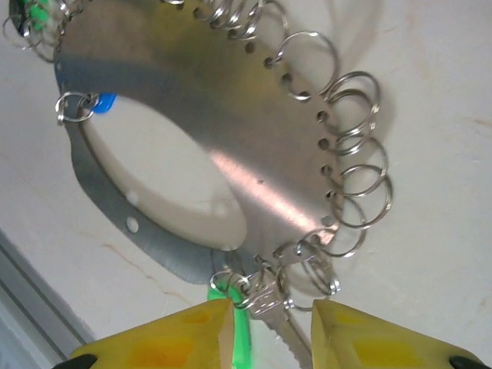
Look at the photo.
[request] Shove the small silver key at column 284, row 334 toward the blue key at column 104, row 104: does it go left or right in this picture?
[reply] left
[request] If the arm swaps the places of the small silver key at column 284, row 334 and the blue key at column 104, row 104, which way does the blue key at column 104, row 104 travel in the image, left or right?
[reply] right
